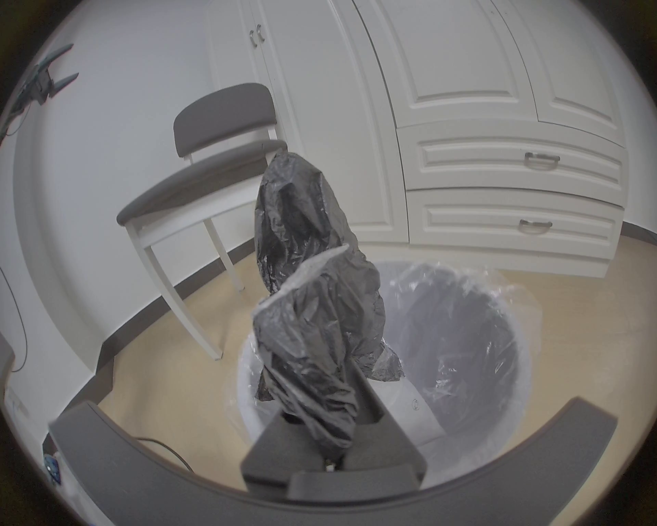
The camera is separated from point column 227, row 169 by 242 mm.
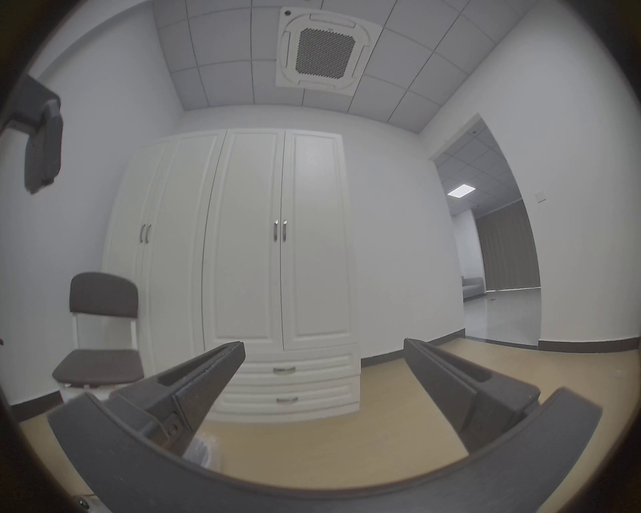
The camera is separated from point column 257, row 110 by 1618 mm.
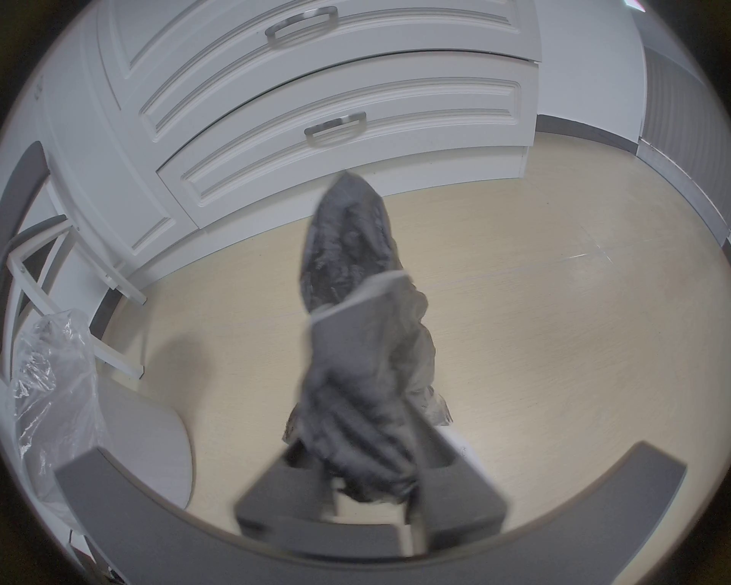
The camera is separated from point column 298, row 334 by 247 mm.
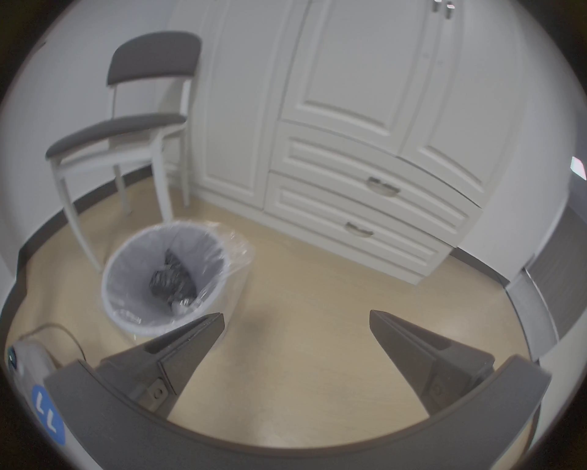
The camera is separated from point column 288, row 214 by 653 mm.
